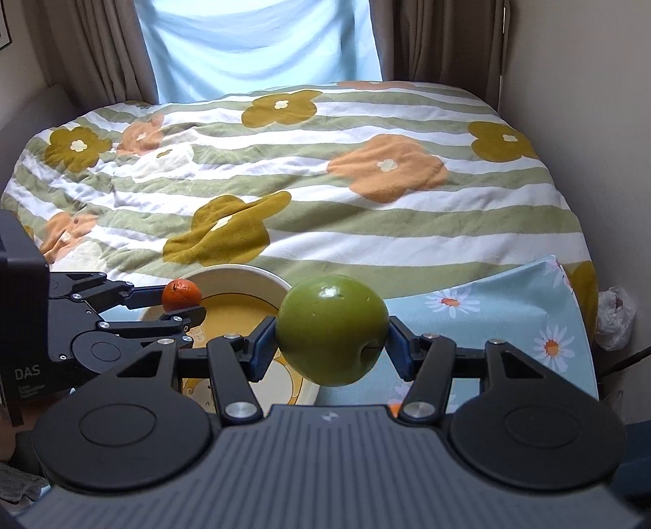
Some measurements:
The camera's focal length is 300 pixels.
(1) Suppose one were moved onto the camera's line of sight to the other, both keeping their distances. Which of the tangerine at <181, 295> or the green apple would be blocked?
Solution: The tangerine.
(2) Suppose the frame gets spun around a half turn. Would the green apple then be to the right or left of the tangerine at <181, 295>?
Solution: Left.
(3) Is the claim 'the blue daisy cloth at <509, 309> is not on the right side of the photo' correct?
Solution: No.
